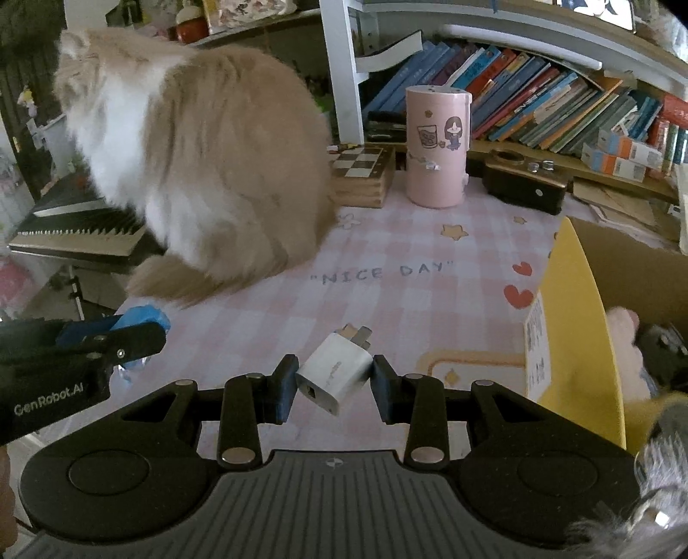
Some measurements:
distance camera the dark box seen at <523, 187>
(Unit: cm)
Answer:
38.6
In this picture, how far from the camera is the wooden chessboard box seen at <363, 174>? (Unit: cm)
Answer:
41.7
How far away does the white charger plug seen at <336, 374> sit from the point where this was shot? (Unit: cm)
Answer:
12.4
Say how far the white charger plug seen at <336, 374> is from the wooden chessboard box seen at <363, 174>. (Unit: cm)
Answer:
34.9
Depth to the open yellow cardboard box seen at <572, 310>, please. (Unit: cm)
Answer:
15.3
